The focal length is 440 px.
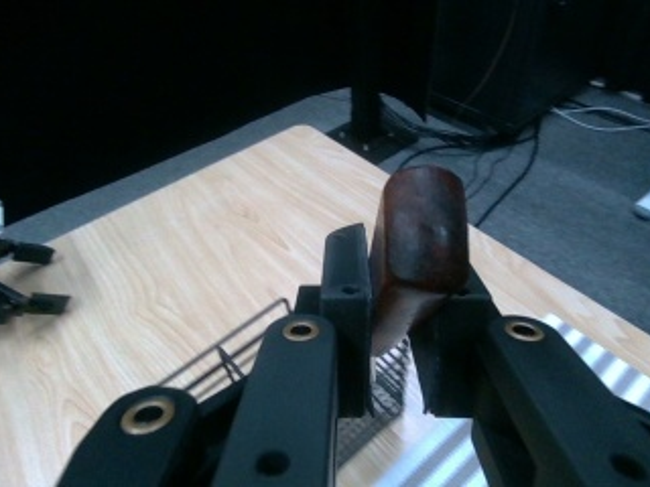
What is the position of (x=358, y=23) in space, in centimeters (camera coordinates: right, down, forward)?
(10.1, -65.9, 131.1)

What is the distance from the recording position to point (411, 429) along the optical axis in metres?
0.38

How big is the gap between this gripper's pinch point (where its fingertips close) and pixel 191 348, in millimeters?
396

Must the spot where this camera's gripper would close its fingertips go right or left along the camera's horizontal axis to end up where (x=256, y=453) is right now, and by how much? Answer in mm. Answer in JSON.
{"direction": "left", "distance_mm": 21}

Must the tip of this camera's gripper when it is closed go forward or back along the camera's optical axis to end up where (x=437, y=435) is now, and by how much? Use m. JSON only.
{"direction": "forward", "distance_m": 0.265}

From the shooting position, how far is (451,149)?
5.673 feet

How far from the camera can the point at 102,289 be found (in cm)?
53.3

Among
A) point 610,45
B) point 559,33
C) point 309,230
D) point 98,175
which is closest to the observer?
point 309,230

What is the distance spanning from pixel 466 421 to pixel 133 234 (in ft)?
1.53

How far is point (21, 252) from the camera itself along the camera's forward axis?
539 millimetres

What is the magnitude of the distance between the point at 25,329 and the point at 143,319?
0.433ft

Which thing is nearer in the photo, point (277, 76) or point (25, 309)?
point (25, 309)

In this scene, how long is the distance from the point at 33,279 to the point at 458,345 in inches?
24.04

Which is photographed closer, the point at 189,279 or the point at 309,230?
the point at 189,279

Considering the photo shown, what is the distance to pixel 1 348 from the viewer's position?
48.5 centimetres

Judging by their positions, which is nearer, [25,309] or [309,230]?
[25,309]

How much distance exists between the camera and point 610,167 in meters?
1.58

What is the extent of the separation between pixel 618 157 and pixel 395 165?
841 mm

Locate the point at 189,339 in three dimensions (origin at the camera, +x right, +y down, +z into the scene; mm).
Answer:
(-142, 102, 471)

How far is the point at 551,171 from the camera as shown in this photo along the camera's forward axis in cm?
158.7

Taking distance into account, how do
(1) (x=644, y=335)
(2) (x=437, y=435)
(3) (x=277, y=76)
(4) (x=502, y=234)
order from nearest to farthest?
(2) (x=437, y=435)
(1) (x=644, y=335)
(3) (x=277, y=76)
(4) (x=502, y=234)

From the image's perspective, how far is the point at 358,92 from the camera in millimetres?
1575

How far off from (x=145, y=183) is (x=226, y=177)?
3.598 ft

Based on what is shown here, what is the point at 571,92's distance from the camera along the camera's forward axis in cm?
188.1

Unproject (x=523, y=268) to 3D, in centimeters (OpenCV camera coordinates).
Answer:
(22.8, 2.9, 49.9)

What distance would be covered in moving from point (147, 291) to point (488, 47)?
4.978 feet

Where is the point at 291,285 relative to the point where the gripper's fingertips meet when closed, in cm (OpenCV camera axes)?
(-5.1, 3.9, 39.9)
